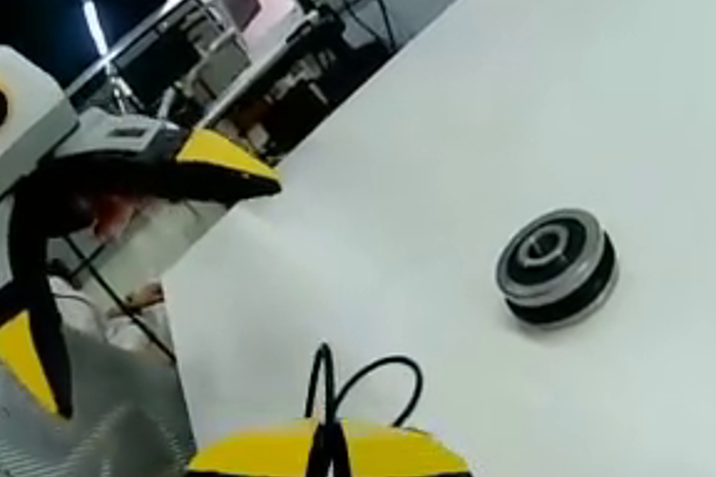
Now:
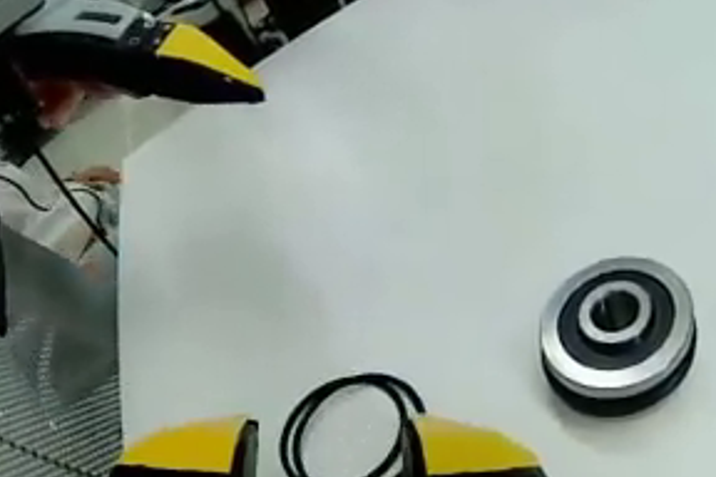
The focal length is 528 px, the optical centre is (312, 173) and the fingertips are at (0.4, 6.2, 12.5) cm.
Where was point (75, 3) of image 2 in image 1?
[107, 122]
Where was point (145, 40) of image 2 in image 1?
[168, 149]
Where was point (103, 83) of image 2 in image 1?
[139, 195]
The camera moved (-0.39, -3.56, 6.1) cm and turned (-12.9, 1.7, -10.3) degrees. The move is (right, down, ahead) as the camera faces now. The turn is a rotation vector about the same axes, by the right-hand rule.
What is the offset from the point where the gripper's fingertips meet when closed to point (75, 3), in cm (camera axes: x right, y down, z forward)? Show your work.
In image 1: (107, 122)
Lens distortion: too large to triangulate
Estimated depth ≈ 22.7 cm
Right of the camera ≈ -11.4 cm
Down from the camera ≈ -8.2 cm
Offset = (right, down, depth) - fingertips = (-11.4, -8.2, 22.7) - (0.4, 6.2, 12.5) = (-11.8, -14.4, 10.2) cm
Between the fingers? no
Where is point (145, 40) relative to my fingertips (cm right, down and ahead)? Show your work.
In image 1: (168, 149)
Lens distortion: too large to triangulate
Estimated depth ≈ 20.9 cm
Right of the camera ≈ -7.0 cm
Down from the camera ≈ -5.6 cm
Offset = (right, down, depth) - fingertips = (-7.0, -5.6, 20.9) - (0.4, 6.2, 12.5) = (-7.4, -11.8, 8.4) cm
Between the fingers? no
